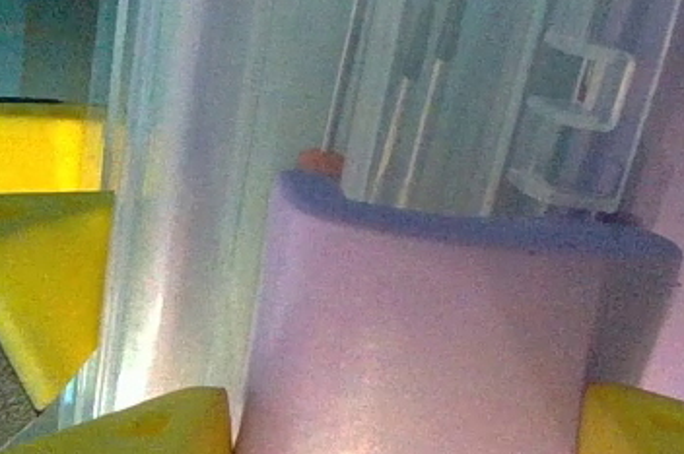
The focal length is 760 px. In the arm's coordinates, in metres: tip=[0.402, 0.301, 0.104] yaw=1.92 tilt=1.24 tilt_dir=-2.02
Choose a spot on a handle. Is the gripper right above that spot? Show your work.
Handle: at (422, 330)
Where the gripper would land: (406, 423)
Error right in the picture ≈ 0.013 m
Error up in the picture ≈ 0.010 m
Picture right, in the arm's axes = (cos(yaw), sin(yaw)) = (cos(1.92), sin(1.92)) = (-0.342, 0.940)
Picture up, in the arm's axes = (-sin(yaw), cos(yaw)) = (-0.940, -0.342)
Move = error right × picture right + error up × picture up = 0.013 × (-0.342, 0.940) + 0.010 × (-0.940, -0.342) = (-0.014, 0.009) m
Target = tip + move = (0.402, 0.301) + (-0.014, 0.009) = (0.388, 0.310) m
Length of the move = √((-0.014)² + 0.009²) = 0.017 m
Lined up (within 0.02 m)? 0.017 < 0.02, so yes
